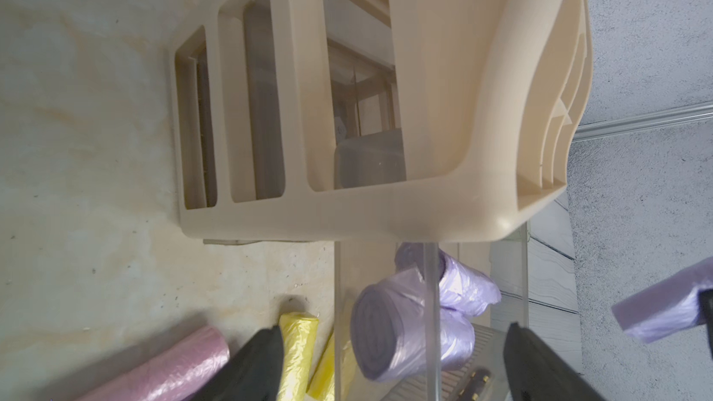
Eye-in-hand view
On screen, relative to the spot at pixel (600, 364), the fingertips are higher.
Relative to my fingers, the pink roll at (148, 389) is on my left.
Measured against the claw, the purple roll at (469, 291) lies right.
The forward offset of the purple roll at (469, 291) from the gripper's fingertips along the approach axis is 8.4 cm.
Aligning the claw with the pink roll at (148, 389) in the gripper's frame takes 15.6 cm to the left and 11.5 cm down.
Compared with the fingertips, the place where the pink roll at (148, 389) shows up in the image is lower.
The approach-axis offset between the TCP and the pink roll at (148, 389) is 4.6 cm.
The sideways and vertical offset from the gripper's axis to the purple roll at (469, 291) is 5.8 cm to the right and 7.3 cm down.
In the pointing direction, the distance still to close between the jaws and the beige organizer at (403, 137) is 4.5 cm.
